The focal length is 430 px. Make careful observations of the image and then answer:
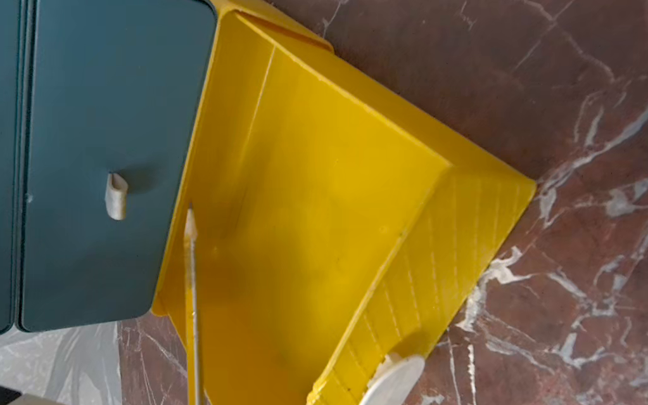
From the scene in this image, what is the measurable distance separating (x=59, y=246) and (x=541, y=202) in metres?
0.23

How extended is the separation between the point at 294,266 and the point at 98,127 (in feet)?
0.45

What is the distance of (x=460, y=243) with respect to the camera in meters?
0.15

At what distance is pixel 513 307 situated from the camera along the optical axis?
17.4 centimetres

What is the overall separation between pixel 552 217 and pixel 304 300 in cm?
15.4

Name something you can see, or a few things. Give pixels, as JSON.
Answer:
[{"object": "yellow pencil", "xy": [193, 323]}]

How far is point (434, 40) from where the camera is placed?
210mm

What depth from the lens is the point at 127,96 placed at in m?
0.20

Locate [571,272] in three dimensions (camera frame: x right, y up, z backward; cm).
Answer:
(9.1, -2.5, -15.9)

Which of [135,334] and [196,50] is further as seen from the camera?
[135,334]

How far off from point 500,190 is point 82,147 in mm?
181

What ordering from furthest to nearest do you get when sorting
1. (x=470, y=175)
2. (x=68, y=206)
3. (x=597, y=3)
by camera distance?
1. (x=68, y=206)
2. (x=597, y=3)
3. (x=470, y=175)

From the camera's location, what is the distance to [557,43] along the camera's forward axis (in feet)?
0.55

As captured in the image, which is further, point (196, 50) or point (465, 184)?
point (196, 50)

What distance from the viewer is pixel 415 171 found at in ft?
0.69

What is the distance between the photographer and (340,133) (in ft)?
0.81

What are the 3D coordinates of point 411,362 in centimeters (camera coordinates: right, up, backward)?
(3.5, -6.1, -16.9)

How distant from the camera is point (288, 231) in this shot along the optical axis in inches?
11.19
